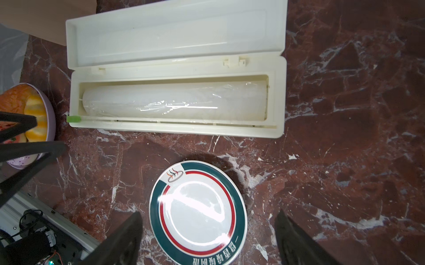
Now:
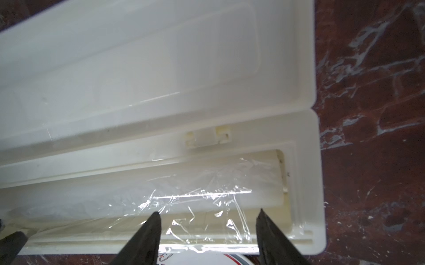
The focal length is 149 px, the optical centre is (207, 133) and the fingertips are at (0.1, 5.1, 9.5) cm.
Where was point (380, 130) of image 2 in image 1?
[335, 109]
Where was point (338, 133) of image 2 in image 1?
[309, 106]
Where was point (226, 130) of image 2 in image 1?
[244, 60]
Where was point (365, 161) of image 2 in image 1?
[325, 128]
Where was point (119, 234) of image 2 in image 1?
[167, 117]
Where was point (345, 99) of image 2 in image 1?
[315, 86]
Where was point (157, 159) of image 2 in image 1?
[205, 73]
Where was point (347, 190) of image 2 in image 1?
[312, 147]
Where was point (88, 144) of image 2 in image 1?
[172, 60]
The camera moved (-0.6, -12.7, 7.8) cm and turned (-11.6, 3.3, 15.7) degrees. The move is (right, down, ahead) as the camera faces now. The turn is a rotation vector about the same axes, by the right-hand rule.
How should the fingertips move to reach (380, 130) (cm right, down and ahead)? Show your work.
In image 1: (335, 109)
Lens distortion: small
Corrected for the turn = (335, 109) rotated by (11.6, -3.3, -15.7) degrees = (314, 44)
Disparity in y = 44 - 130 = -86 px
Pixels from centre = 44 - 133 = -89 px
Depth = (focal length * move down - pixels from centre * move ahead) / disparity = (149 * (-12.7) - (-89) * 7.8) / (-86) = (-1892.3 - (-694.2)) / (-86) = -1198.1 / (-86) = 13.9 cm
Right of the camera = (x - centre x) * depth / focal length = (380 - 207) * 13.9 / 149 = 16.1 cm
Down from the camera = (y - centre y) * depth / focal length = (130 - 133) * 13.9 / 149 = -0.3 cm
Offset = (right, down, depth) - fingertips = (16.1, -0.3, 13.9) - (0.1, 5.1, 9.5) = (16.0, -5.4, 4.4) cm
Would the fingertips close on that exact spot? no
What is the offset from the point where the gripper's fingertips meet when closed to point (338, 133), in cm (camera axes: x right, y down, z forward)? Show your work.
In image 1: (309, 106)
Lens distortion: small
Corrected for the turn = (309, 106) rotated by (11.6, -3.3, -15.7) degrees = (289, 48)
Disparity in y = 48 - 133 = -85 px
Pixels from centre = 48 - 133 = -85 px
Depth = (focal length * move down - pixels from centre * move ahead) / disparity = (149 * (-12.7) - (-85) * 7.8) / (-85) = (-1892.3 - (-663)) / (-85) = -1229.3 / (-85) = 14.5 cm
Right of the camera = (x - centre x) * depth / focal length = (338 - 207) * 14.5 / 149 = 12.7 cm
Down from the camera = (y - centre y) * depth / focal length = (133 - 133) * 14.5 / 149 = 0.0 cm
Offset = (right, down, depth) - fingertips = (12.7, 0.0, 14.5) - (0.1, 5.1, 9.5) = (12.6, -5.1, 5.0) cm
Would the fingertips close on that exact spot? no
